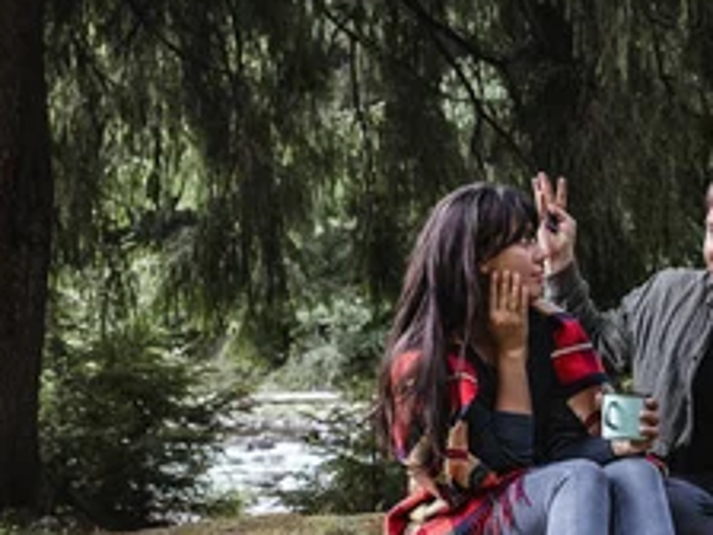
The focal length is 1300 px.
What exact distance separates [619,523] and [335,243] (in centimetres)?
439

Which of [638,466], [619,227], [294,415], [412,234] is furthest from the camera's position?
[294,415]

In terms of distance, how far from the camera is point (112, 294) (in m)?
7.11

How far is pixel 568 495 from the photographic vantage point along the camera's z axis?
284cm

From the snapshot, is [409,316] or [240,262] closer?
[409,316]

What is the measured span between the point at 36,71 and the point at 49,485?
85.9 inches

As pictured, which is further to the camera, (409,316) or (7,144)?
(7,144)

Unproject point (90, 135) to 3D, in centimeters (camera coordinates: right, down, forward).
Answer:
(-129, -64, 672)

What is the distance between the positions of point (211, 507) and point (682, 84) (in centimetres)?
364

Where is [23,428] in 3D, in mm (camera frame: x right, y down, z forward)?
(-1378, 682, 5640)

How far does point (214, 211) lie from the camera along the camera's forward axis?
6.56m

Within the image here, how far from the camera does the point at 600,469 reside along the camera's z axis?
290cm

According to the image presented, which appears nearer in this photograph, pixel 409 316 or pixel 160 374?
pixel 409 316

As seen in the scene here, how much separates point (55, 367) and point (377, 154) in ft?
7.17

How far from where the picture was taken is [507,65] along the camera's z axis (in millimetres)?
5725

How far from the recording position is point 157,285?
6931 mm

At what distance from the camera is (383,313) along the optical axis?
6841 millimetres

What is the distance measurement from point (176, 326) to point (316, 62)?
1.96 metres

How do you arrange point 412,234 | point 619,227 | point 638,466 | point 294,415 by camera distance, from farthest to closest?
point 294,415 → point 412,234 → point 619,227 → point 638,466

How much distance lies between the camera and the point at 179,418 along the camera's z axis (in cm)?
702

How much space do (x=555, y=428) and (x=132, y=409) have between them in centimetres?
401

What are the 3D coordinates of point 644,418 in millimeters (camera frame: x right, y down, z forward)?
(657, 344, 2909)

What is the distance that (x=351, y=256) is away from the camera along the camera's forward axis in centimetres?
677
